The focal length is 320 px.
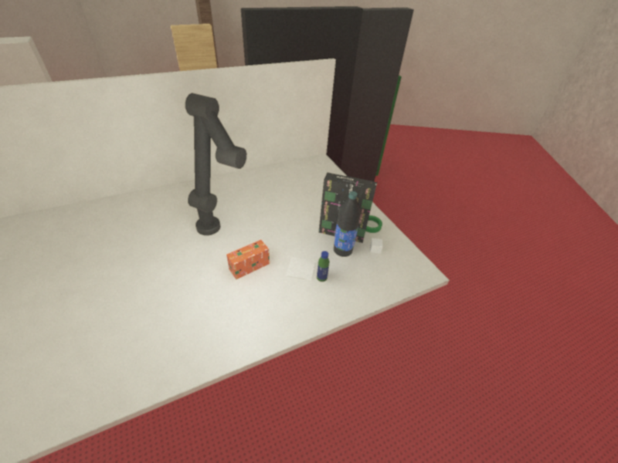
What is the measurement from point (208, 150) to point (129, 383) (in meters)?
0.848

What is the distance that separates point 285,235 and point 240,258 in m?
0.299

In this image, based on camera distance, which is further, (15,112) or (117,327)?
(15,112)

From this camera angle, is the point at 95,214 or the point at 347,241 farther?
the point at 95,214

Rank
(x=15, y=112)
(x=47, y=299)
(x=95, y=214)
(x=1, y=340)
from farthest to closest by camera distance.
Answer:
(x=95, y=214), (x=15, y=112), (x=47, y=299), (x=1, y=340)

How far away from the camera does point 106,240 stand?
55.06 inches

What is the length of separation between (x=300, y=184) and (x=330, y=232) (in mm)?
435

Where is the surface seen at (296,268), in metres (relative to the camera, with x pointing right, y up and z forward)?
(-0.053, -0.156, 1.330)

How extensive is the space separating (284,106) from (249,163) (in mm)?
381

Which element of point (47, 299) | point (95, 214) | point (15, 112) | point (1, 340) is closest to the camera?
point (1, 340)

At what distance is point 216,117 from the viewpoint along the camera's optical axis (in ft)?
3.922

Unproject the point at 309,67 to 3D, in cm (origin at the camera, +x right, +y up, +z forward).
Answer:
(0.2, 84.9, 165.1)

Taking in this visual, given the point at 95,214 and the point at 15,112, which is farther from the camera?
the point at 95,214

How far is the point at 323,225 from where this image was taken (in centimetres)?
146.8

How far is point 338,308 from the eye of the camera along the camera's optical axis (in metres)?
1.207

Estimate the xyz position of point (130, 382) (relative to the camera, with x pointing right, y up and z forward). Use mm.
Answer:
(-545, -460, 973)

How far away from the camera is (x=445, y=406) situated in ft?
5.778

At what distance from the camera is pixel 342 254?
139.0 cm

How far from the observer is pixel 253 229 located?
149.9 cm

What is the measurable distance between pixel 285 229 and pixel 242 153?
1.401 ft

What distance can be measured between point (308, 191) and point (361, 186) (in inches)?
20.14

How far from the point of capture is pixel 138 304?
3.848 ft

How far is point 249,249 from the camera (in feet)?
4.182
